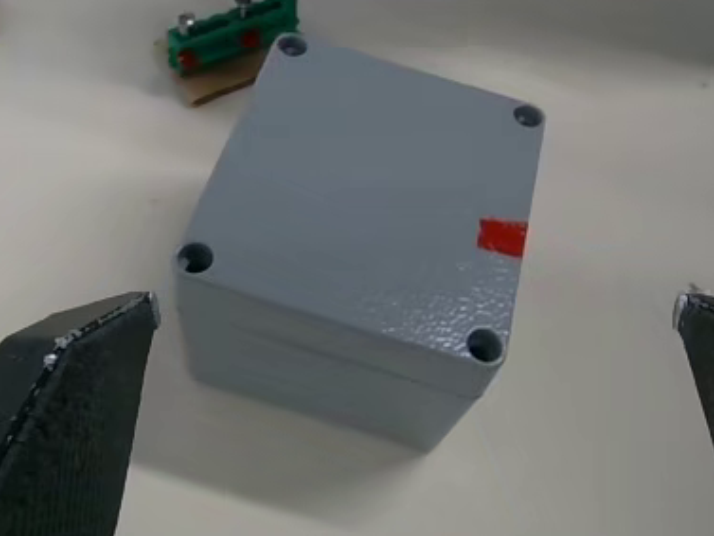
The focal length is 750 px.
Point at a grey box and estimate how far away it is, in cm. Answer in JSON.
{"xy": [349, 277], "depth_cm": 15.8}
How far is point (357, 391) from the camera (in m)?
0.18
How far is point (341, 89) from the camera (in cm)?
18.4
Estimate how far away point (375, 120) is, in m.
0.18
